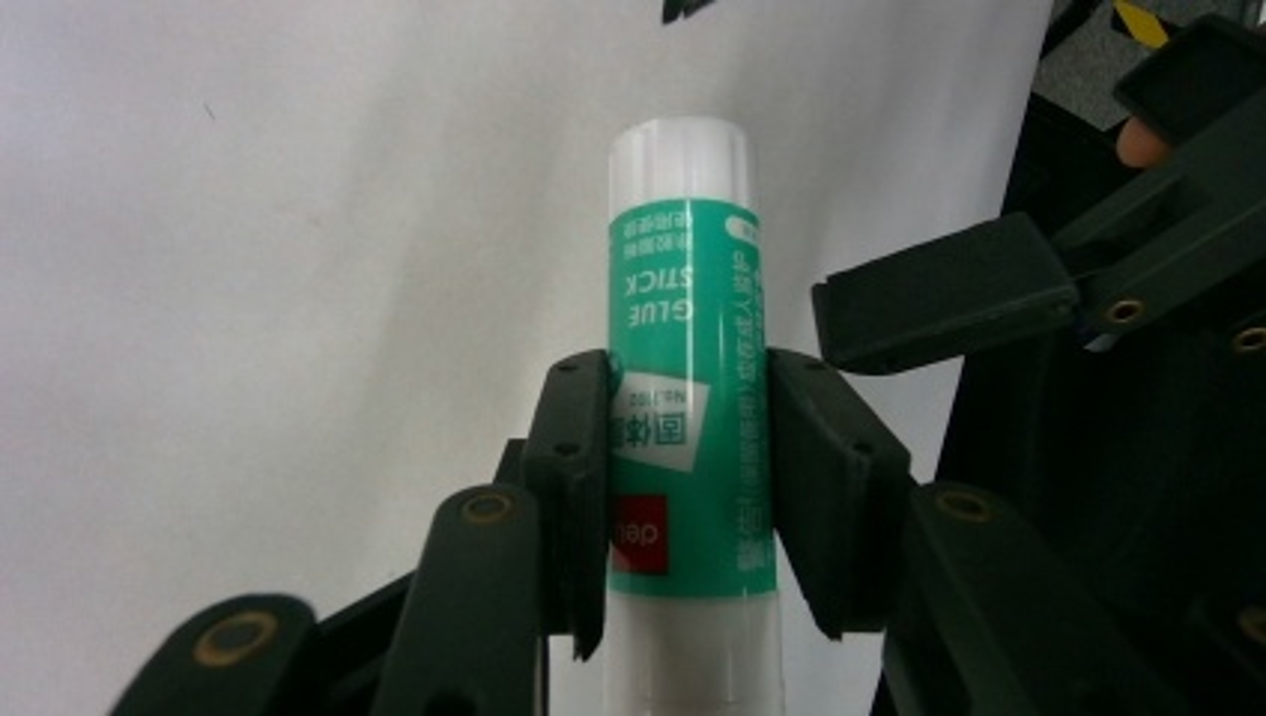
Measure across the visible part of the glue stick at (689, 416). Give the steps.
Actual size ≈ 1.9 cm
Endpoints: (610, 416), (765, 416)
Size in pixels = 765 − 610 = 155 px
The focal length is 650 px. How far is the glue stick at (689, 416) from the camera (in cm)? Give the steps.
Depth = focal length × actual size / size in pixels = 650 × 1.9 / 155 = 8.0 cm
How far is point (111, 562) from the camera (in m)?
0.156
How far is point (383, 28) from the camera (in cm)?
16.6
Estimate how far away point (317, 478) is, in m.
0.164
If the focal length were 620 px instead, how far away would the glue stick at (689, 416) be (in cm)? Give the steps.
Depth = focal length × actual size / size in pixels = 620 × 1.9 / 155 = 7.6 cm
